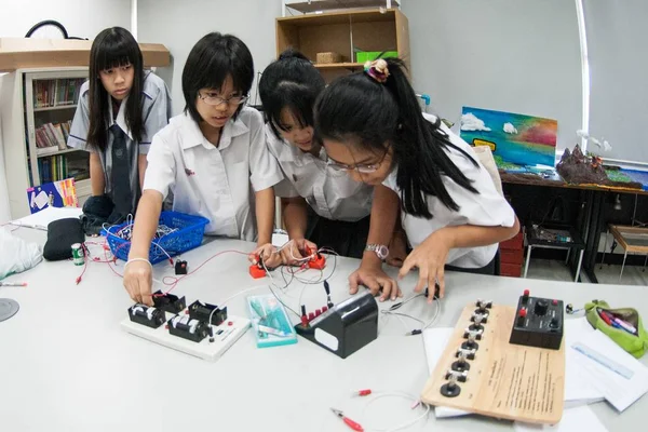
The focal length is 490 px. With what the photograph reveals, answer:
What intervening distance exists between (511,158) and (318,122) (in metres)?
2.45

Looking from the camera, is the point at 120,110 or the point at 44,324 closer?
the point at 44,324

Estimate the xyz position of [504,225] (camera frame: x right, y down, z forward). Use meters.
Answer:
(0.45, 0.02, 1.23)

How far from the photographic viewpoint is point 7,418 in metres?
0.88

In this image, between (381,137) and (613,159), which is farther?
(613,159)

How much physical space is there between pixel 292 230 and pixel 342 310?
697 millimetres

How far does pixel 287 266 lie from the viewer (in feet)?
4.91

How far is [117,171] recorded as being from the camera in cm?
200

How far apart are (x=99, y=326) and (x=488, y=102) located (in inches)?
122

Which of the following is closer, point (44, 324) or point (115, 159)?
point (44, 324)

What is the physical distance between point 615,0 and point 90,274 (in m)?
3.50

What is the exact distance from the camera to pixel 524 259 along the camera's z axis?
3.59 meters

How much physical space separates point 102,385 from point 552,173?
290 centimetres

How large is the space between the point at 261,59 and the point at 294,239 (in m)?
2.71

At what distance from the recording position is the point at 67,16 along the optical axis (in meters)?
3.62

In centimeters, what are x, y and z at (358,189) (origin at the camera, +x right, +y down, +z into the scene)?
(11, -9, 162)

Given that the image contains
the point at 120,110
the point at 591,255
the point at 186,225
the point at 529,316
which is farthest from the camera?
the point at 591,255

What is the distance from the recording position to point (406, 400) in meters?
0.90

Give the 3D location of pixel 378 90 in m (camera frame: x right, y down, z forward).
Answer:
(0.12, -0.28, 1.10)

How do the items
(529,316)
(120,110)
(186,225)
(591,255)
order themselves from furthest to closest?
(591,255) → (120,110) → (186,225) → (529,316)

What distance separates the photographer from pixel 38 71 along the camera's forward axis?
3090 millimetres

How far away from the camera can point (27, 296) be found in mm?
1343

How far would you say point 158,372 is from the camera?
1.00 metres
